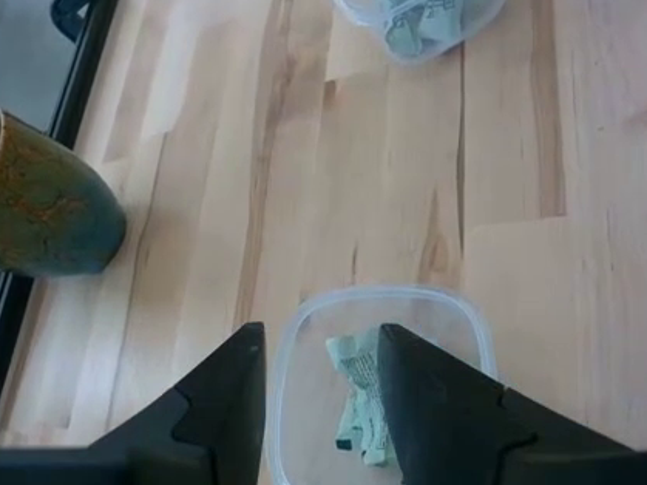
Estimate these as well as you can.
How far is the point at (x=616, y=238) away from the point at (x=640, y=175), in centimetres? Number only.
2.9
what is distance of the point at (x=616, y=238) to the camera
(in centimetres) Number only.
21.1
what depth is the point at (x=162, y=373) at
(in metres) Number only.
0.298
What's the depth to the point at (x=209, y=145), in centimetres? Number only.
35.7
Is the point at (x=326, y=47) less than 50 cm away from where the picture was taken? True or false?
true
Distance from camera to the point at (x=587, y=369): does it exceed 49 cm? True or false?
false
